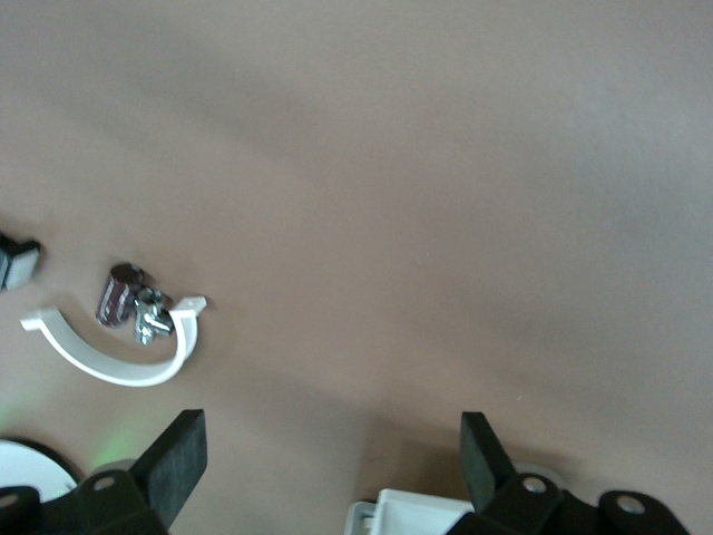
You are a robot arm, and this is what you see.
please estimate depth for the spot at pixel 231,229
(A) 15 centimetres (B) 23 centimetres (C) 38 centimetres
(C) 38 centimetres
please estimate depth for the clip at 105,361
(A) 151 centimetres (B) 26 centimetres (C) 47 centimetres (D) 84 centimetres
(C) 47 centimetres
please estimate depth for the spot at pixel 263,210
(A) 36 centimetres (B) 74 centimetres
(A) 36 centimetres
please estimate depth for the spot at pixel 455,259
(A) 37 centimetres (B) 59 centimetres
(A) 37 centimetres
please estimate depth for the spot at pixel 423,477
(A) 104 centimetres (B) 51 centimetres
(B) 51 centimetres
please estimate depth for the spot at pixel 410,177
(A) 86 centimetres (B) 21 centimetres (C) 54 centimetres (D) 34 centimetres
(D) 34 centimetres
